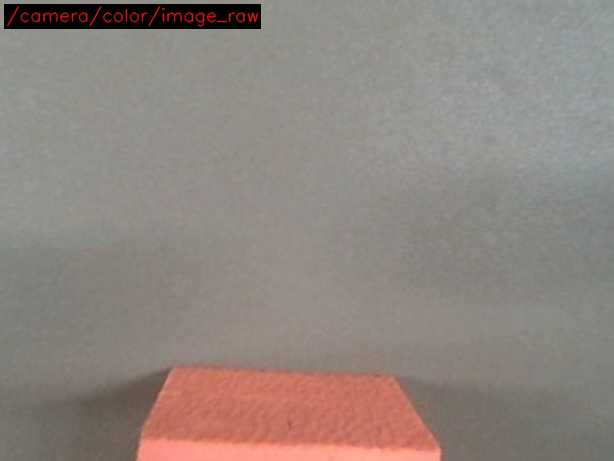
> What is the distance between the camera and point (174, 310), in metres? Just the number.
0.205
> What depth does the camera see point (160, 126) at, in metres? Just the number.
0.203
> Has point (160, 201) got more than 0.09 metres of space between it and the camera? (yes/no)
Yes.
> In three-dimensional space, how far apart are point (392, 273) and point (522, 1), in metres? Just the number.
0.077
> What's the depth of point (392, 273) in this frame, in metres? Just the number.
0.207
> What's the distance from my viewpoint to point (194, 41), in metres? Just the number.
0.202
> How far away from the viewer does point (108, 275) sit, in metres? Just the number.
0.204
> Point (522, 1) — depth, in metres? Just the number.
0.205
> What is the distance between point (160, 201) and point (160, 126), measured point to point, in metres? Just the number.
0.019
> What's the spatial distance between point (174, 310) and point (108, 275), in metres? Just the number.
0.020
